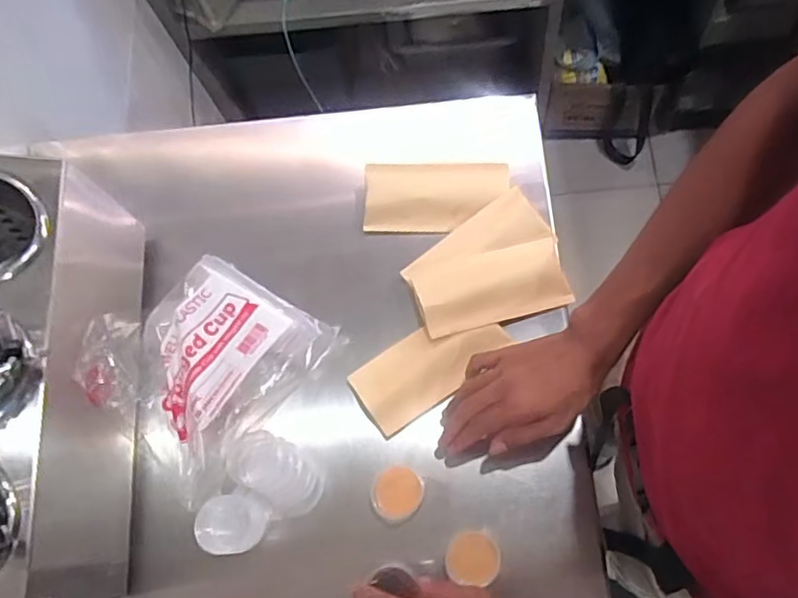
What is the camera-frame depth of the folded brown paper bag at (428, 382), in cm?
59.7
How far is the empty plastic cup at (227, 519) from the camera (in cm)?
53.0
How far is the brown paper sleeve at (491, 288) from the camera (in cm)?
61.1
